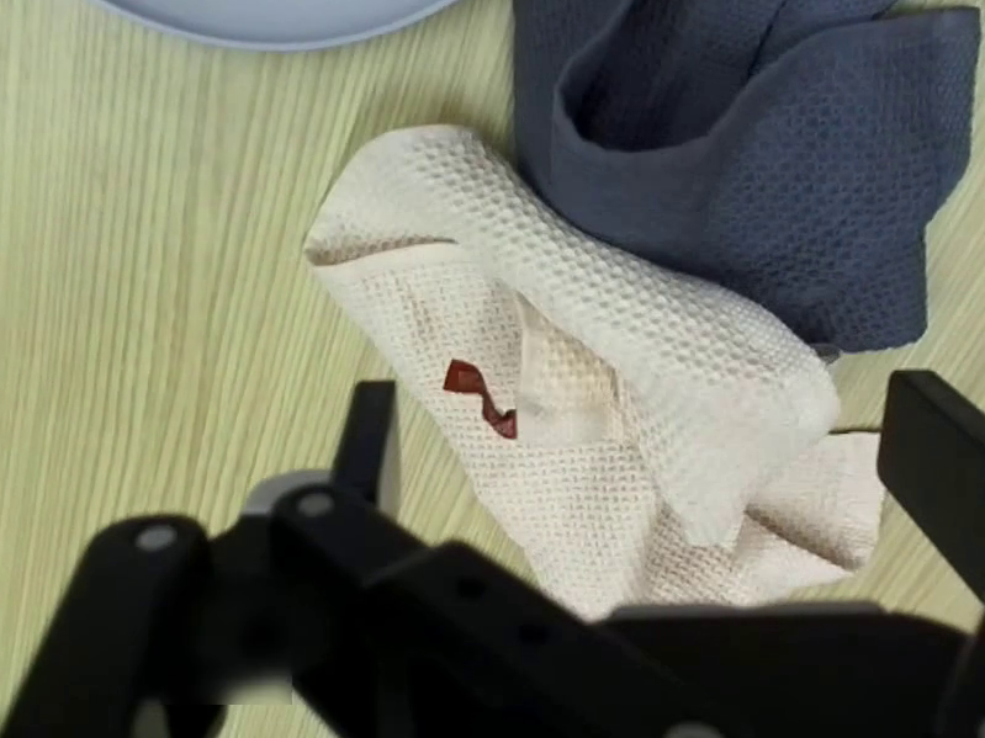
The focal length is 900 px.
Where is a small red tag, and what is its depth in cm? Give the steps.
Location: (466, 383)
Edges: (447, 368), (515, 423)
Apparent size = √((515 − 447)² + (423 − 368)²) = 87 px
True size ≈ 3.6 cm
Depth = focal length × true size / apparent size = 900 × 3.6 / 87 = 37.2 cm
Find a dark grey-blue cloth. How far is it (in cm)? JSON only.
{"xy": [745, 115], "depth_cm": 29.0}
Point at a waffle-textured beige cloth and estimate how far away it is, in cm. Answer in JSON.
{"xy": [668, 478], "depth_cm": 33.9}
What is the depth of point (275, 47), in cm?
32.8
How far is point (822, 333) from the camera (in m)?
0.351
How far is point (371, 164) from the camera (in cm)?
33.6
